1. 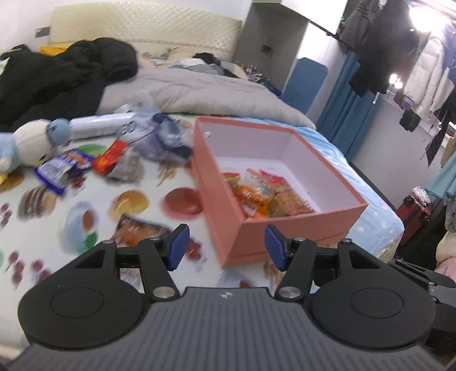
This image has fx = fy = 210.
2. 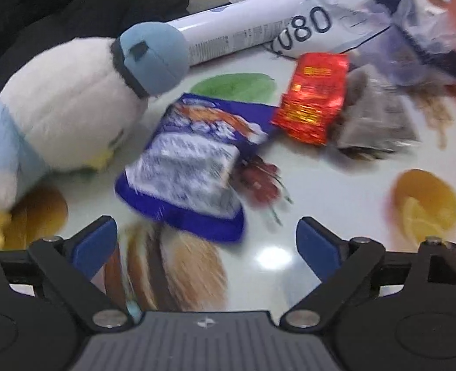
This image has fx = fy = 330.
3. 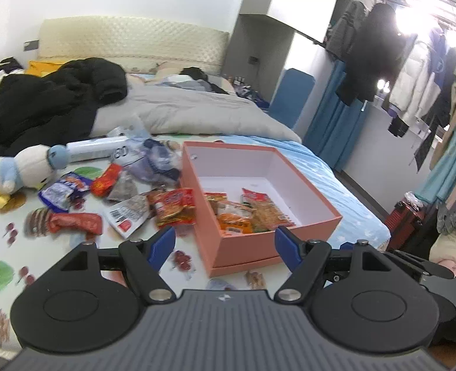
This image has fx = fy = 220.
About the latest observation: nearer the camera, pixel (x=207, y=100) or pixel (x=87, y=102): pixel (x=87, y=102)
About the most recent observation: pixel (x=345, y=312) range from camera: 4.7 cm
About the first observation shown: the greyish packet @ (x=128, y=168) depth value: 42.2 cm
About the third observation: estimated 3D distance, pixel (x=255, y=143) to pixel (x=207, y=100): 39.6 cm
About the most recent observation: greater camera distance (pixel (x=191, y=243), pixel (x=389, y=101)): pixel (x=389, y=101)
